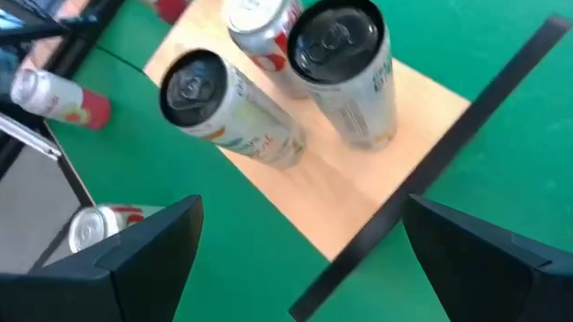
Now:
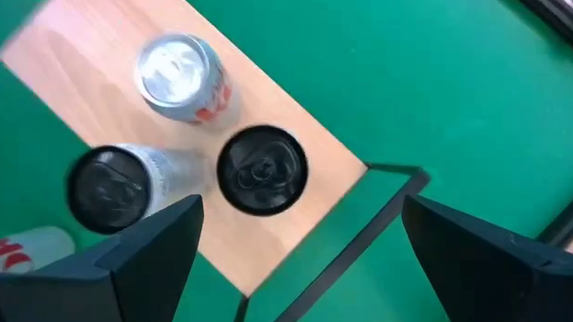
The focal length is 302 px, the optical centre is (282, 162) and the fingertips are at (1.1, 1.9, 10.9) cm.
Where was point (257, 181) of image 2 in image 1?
[328, 51]
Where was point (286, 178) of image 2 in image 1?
[361, 42]
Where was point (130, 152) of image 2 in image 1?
[217, 57]
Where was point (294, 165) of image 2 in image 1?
[370, 28]
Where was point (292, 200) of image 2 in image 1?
[369, 62]
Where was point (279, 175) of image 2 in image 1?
[354, 41]
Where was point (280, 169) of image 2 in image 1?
[354, 36]
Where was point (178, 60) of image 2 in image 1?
out of view
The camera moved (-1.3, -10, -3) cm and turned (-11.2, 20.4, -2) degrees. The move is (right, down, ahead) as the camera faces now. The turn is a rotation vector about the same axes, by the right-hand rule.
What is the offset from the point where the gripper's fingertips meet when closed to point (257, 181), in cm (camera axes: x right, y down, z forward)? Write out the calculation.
Match in image 1: (328, 51)
Lens distortion: small
Without the rotation = (328, 51) rotated by (11.2, -20.4, 2) degrees = (224, -24)
Parallax in y = -24 − 181 = -205 px
Pixels from centre = -24 − 162 = -186 px
Depth = (focal length × move down − pixels from centre × move ahead) ÷ parallax = (302 × (-10) − (-186) × (-3)) ÷ (-205) = (-3020 − 558) ÷ (-205) = -3578 ÷ (-205) = 17.5 cm
Right of the camera = (x − centre x) × depth ÷ focal length = (257 − 282) × 17.5 ÷ 302 = -1.4 cm
Down from the camera = (y − centre y) × depth ÷ focal length = (181 − 162) × 17.5 ÷ 302 = 1.1 cm
From the fingertips = (right, down, depth) − fingertips = (-1.4, 1.1, 17.5) − (1.1, 1.9, 10.9) = (-2.5, -0.8, 6.6) cm
Between the fingers? no
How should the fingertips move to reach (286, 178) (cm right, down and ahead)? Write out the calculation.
Match in image 1: (361, 42)
Lens distortion: small
Without the rotation = (361, 42) rotated by (11.2, -20.4, 2) degrees = (259, -27)
Parallax in y = -27 − 178 = -205 px
Pixels from centre = -27 − 162 = -189 px
Depth = (focal length × move down − pixels from centre × move ahead) ÷ parallax = (302 × (-10) − (-189) × (-3)) ÷ (-205) = (-3020 − 567) ÷ (-205) = -3587 ÷ (-205) = 17.5 cm
Right of the camera = (x − centre x) × depth ÷ focal length = (286 − 282) × 17.5 ÷ 302 = 0.2 cm
Down from the camera = (y − centre y) × depth ÷ focal length = (178 − 162) × 17.5 ÷ 302 = 0.9 cm
From the fingertips = (right, down, depth) − fingertips = (0.2, 0.9, 17.5) − (1.1, 1.9, 10.9) = (-0.9, -1.0, 6.6) cm
Between the fingers? no
